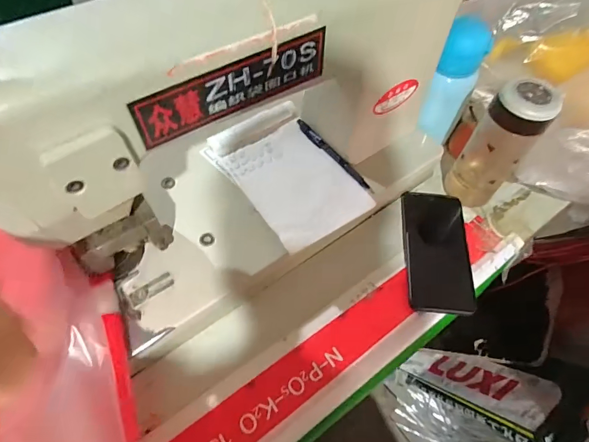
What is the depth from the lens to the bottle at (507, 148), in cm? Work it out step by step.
Opposite edges: (545, 81), (455, 197)
Real size parallel to the image plane ≈ 18.5 cm
Apparent size = √((545 - 455)² + (197 - 81)²) = 147 px
Focal length ≈ 380 px
Depth = focal length · real size / apparent size = 380 · 18.5 / 147 = 47.8 cm
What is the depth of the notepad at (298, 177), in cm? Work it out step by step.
Opposite edges: (243, 120), (337, 229)
Real size parallel to the image plane ≈ 18.3 cm
Apparent size = √((337 - 243)² + (229 - 120)²) = 144 px
Depth = focal length · real size / apparent size = 380 · 18.3 / 144 = 48.3 cm
